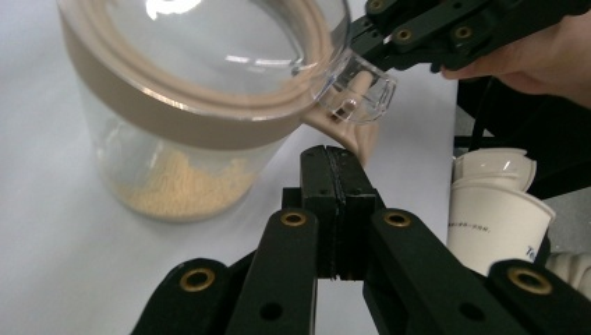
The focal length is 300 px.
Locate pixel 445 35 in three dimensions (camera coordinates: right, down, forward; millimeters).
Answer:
(61, -54, 123)

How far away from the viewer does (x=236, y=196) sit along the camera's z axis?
0.156 m

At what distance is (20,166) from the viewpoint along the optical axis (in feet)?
0.428

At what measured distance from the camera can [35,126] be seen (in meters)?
0.140

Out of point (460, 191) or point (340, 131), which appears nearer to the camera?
point (340, 131)

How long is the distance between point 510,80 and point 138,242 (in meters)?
0.221

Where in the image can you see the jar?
[188,140]

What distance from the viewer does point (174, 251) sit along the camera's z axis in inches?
5.61

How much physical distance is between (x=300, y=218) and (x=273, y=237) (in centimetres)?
1.0

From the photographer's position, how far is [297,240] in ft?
0.216

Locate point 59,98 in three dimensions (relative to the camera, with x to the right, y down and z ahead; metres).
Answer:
(-0.118, -0.034, 0.149)

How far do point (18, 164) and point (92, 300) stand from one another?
0.223 feet

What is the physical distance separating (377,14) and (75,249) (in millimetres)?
163

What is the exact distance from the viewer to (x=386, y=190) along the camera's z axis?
0.219m

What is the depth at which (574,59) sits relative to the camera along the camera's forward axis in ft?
0.489

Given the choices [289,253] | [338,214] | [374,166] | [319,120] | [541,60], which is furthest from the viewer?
[374,166]

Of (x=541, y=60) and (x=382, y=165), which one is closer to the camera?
(x=541, y=60)

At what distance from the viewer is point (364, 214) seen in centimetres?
8.2
